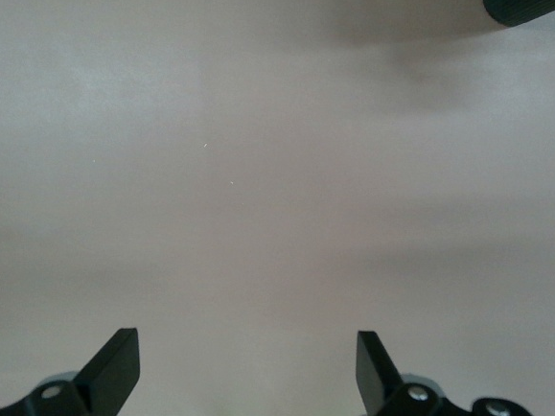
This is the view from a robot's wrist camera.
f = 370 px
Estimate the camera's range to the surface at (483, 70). 53.4 centimetres
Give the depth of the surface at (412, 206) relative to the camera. 57.6 centimetres
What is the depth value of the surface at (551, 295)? 60.5 centimetres
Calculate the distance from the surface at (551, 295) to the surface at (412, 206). 28.3 centimetres
